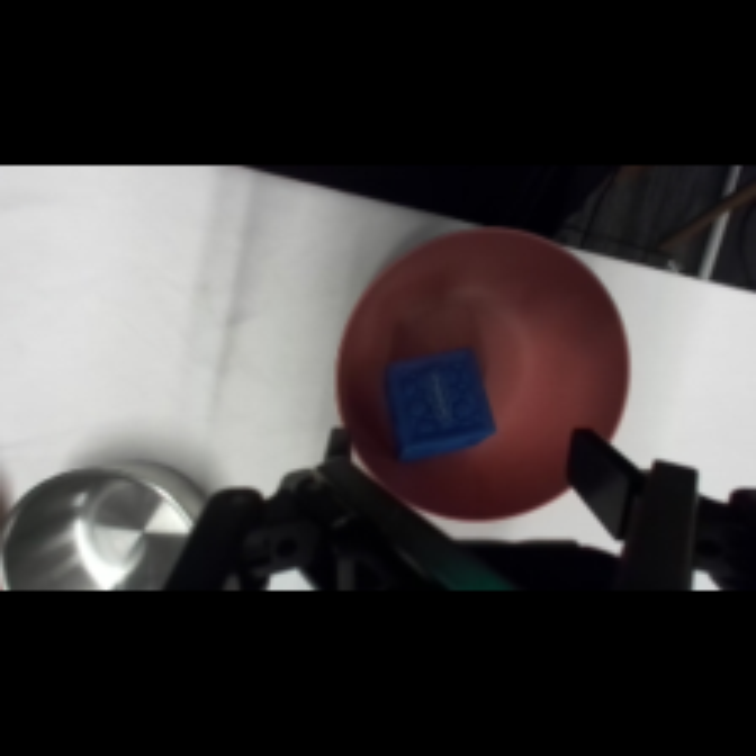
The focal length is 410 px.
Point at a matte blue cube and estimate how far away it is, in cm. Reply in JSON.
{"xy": [440, 406], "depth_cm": 26.3}
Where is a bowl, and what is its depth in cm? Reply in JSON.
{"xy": [548, 342], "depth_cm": 28.7}
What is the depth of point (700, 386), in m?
0.310
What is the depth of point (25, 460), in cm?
29.8
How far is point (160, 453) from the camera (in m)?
0.301
